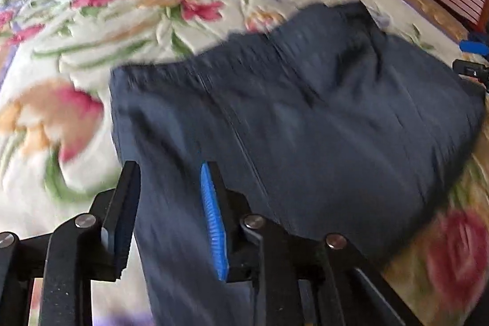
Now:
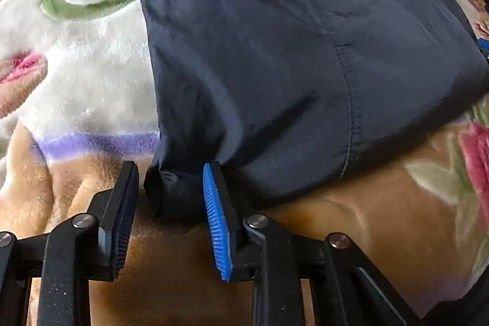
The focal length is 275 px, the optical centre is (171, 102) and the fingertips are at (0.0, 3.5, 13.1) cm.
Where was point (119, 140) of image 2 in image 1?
[134, 321]
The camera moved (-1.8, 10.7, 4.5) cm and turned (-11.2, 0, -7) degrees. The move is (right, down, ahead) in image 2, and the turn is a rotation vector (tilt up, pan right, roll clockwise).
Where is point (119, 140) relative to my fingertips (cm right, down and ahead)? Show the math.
Same point in image 1: (134, 321)
Lens distortion: too large to triangulate
Estimated depth ≈ 13.9 cm
Right of the camera = (x - centre x) * depth / focal length = (119 - 171) * 13.9 / 275 = -2.6 cm
Down from the camera = (y - centre y) * depth / focal length = (140 - 102) * 13.9 / 275 = 1.9 cm
From the fingertips = (right, down, depth) - fingertips = (-2.6, 1.9, 13.9) - (0.0, 3.5, 13.1) = (-2.6, -1.6, 0.8) cm
Between the fingers? maybe
